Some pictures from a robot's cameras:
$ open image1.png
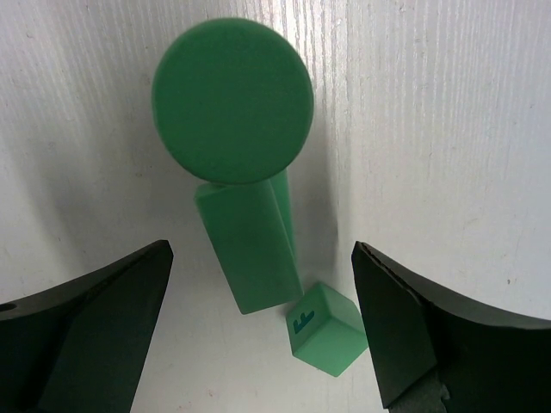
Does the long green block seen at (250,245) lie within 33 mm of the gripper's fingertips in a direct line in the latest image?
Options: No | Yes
Yes

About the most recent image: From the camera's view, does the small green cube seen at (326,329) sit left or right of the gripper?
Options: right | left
right

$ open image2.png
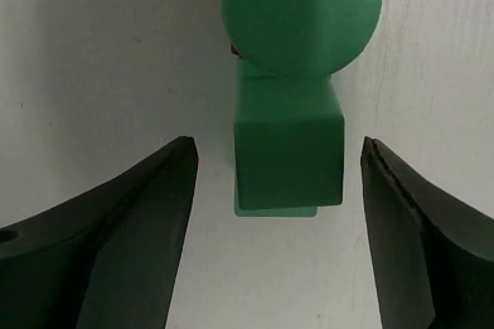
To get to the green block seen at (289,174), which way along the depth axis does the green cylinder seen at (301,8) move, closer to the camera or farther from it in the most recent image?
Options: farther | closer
farther

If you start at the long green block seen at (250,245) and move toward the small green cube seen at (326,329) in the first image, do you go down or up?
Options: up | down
down

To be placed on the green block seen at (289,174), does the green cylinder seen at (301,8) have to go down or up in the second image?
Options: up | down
down

